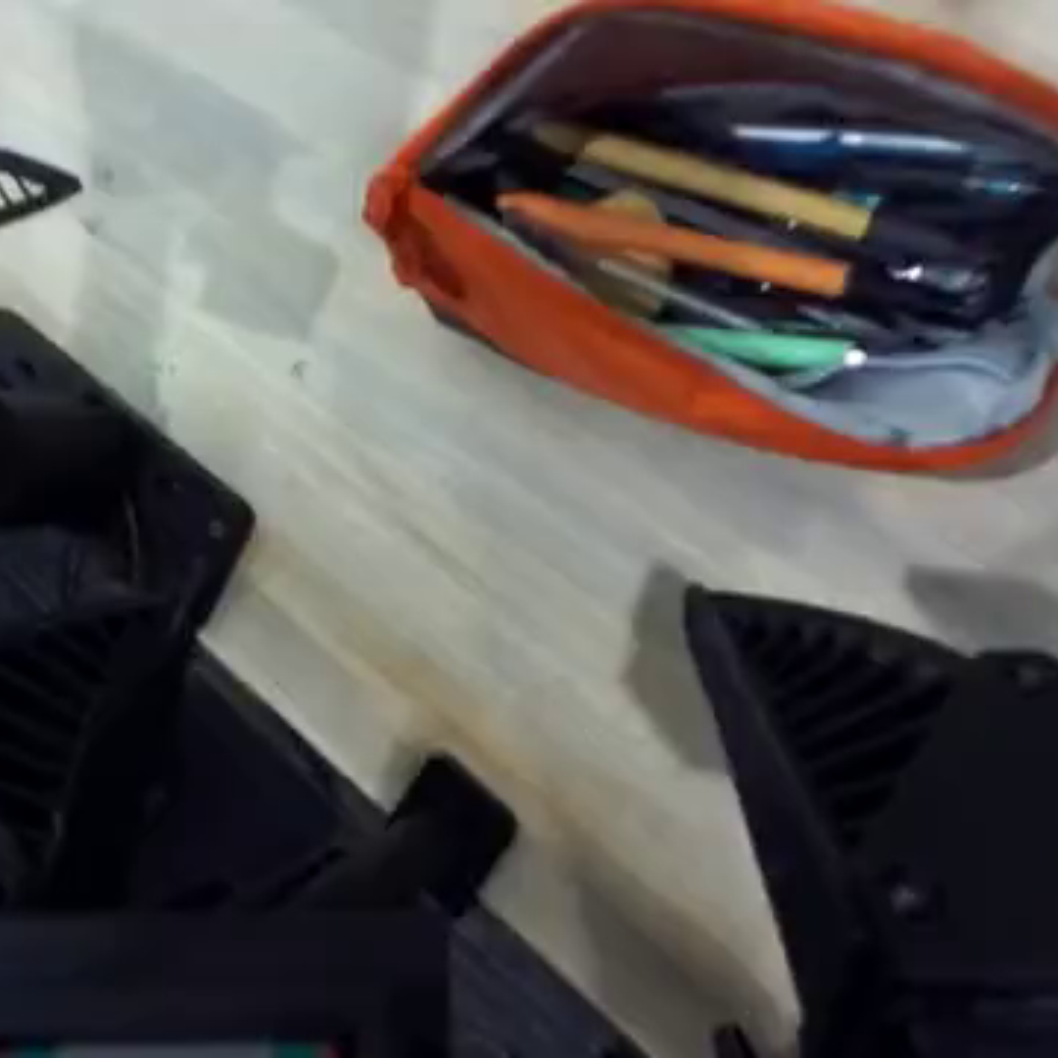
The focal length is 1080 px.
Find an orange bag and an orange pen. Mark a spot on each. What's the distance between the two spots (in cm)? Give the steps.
Orange bag: at (489, 289), depth ≈ 34.8 cm
Orange pen: at (612, 233), depth ≈ 34.6 cm
Difference across the image ≈ 4.3 cm
Depth difference = 34.8 − 34.6 = 0.2 cm
Total distance = √(difference across the image² + depth difference²) = √(4.3² + 0.2²) = 4.3 cm
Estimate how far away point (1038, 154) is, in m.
0.289
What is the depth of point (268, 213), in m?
0.476
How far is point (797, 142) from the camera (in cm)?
33.1
